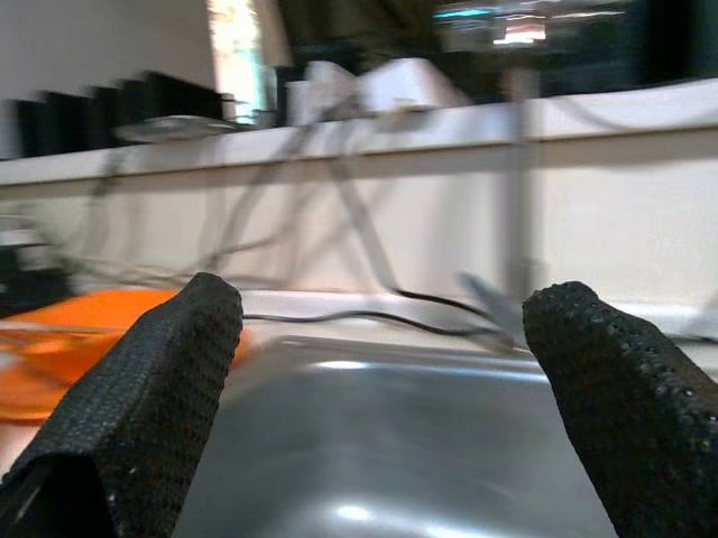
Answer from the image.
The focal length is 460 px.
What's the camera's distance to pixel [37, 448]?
0.053 metres
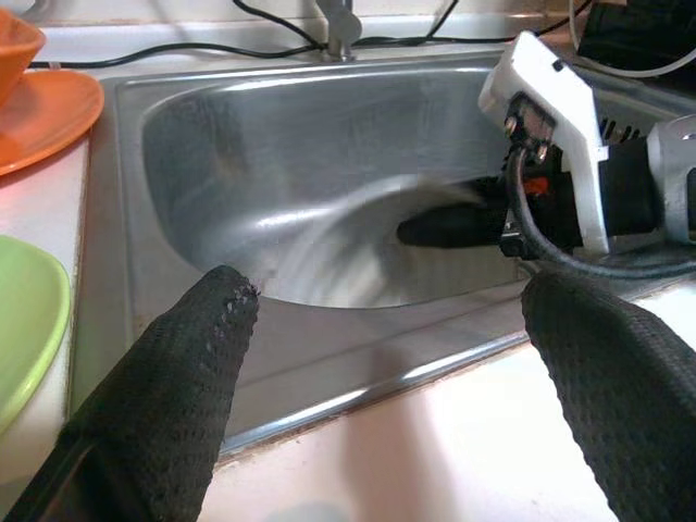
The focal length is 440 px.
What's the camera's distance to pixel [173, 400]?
0.064 metres
